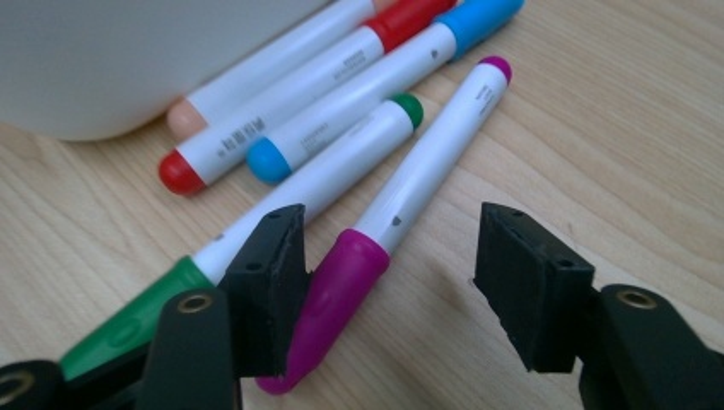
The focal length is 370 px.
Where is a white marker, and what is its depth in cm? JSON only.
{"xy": [222, 94], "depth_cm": 12.4}
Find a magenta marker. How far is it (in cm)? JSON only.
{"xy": [356, 262], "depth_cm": 10.1}
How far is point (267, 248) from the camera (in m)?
0.070
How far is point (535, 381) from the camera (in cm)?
10.8
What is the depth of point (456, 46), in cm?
14.1
